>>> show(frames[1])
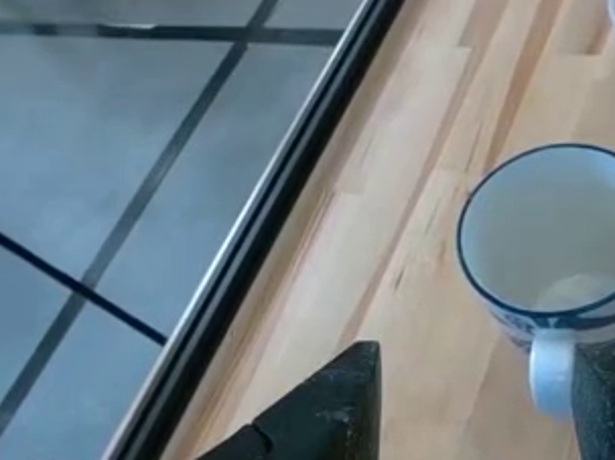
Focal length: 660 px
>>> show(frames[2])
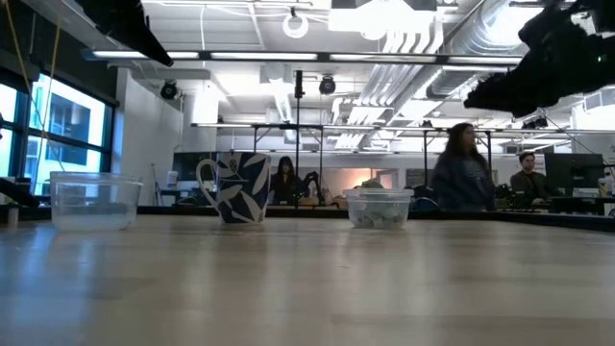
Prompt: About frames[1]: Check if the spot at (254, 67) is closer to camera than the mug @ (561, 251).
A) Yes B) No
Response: B) No

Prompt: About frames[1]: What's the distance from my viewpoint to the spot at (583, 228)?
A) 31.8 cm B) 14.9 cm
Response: A) 31.8 cm

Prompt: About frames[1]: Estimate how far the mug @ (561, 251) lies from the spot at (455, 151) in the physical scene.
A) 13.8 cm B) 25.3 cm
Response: A) 13.8 cm

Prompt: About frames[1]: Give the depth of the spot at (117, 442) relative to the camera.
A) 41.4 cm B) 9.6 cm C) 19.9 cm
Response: A) 41.4 cm

